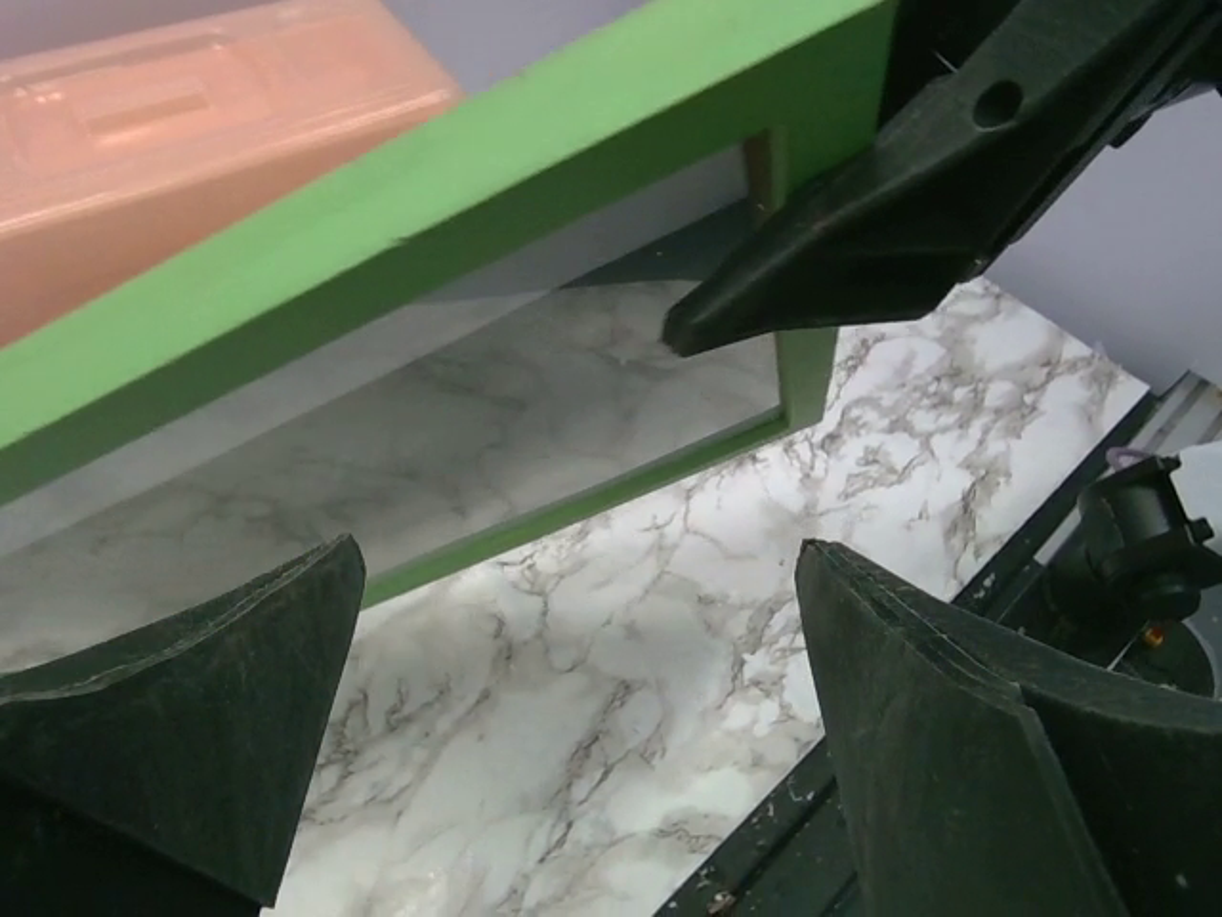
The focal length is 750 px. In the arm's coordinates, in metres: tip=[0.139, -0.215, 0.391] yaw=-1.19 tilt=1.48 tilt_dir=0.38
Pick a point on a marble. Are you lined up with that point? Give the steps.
Marble: pixel (562, 717)
Spot straight below the gripper: (562, 846)
Offset right in the image ≈ -0.003 m
Offset up in the image ≈ 0.079 m
Image right, in the arm's axes = (cos(yaw), sin(yaw)) = (cos(-1.19), sin(-1.19)) = (0.372, -0.928)
Image up, in the arm's axes = (-sin(yaw), cos(yaw)) = (0.928, 0.372)
Move = offset right × image right + offset up × image up = -0.003 × (0.372, -0.928) + 0.079 × (0.928, 0.372) = (0.072, 0.032) m
Target = tip + move = (0.139, -0.215) + (0.072, 0.032) = (0.211, -0.183) m
Distance to move = √(0.072² + 0.032²) = 0.079 m
Lined up (within 0.02 m)? 0.079 ≥ 0.02, so no
